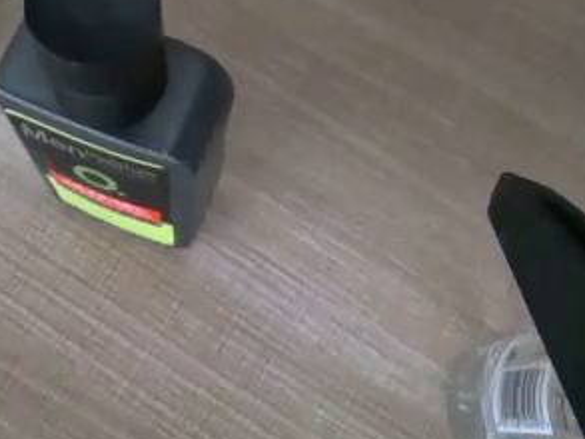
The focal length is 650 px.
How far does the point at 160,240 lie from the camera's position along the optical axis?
25.4cm

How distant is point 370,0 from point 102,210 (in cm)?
16.6

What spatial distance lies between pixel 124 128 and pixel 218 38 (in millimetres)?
139

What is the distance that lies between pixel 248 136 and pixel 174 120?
11.3cm

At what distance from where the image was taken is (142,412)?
250mm

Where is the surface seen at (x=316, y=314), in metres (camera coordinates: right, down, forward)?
(0.009, 0.039, 0.273)

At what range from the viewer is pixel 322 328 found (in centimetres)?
27.2

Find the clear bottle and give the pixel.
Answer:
[514,402]

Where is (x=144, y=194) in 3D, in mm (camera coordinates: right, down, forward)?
(-48, -8, 207)

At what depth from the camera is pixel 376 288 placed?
0.920ft

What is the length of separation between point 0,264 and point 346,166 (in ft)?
0.504

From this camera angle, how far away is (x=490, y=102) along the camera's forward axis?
31.4cm

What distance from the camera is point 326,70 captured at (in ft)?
1.001

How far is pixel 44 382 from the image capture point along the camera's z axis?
0.247 m

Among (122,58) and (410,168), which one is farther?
(410,168)

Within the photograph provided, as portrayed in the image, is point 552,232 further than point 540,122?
No

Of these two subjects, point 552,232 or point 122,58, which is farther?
point 122,58

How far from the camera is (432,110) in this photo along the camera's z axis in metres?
0.308
